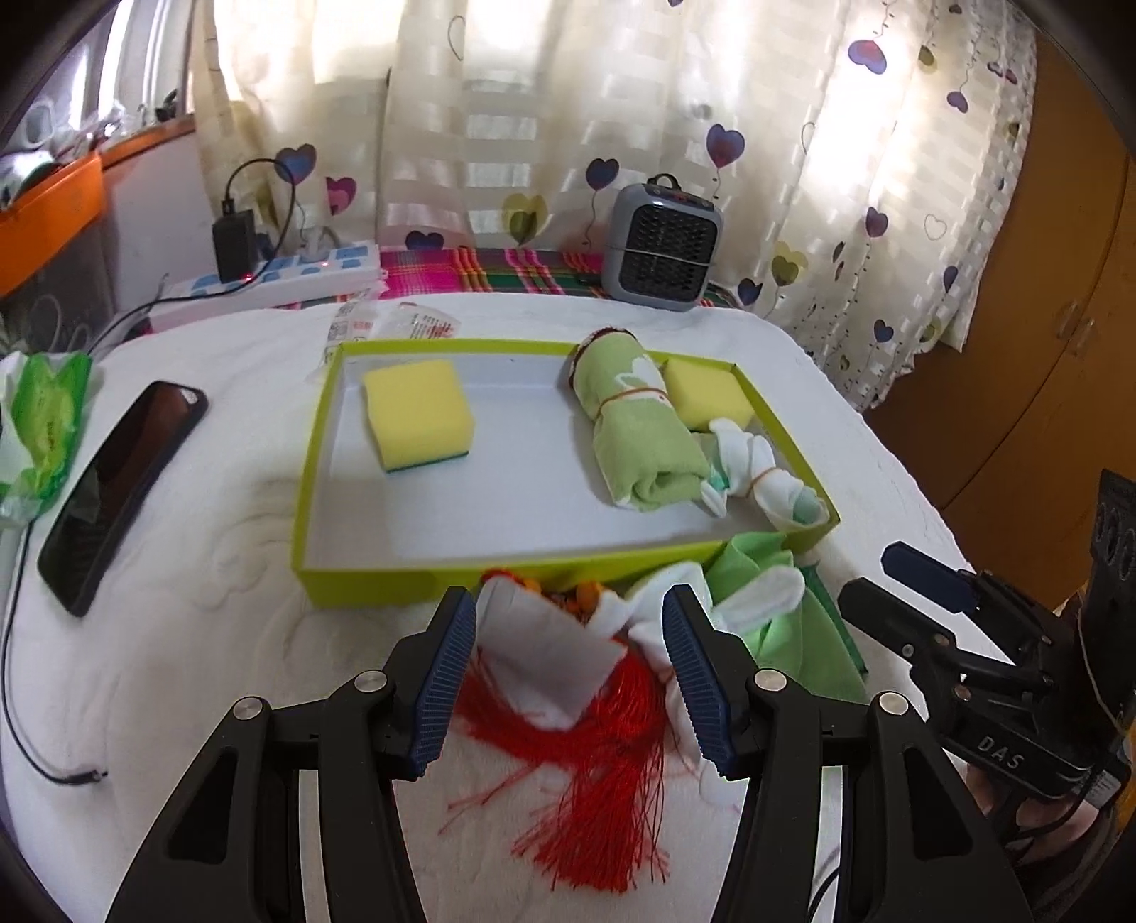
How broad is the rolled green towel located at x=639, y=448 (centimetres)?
4.9
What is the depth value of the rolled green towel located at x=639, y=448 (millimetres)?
210
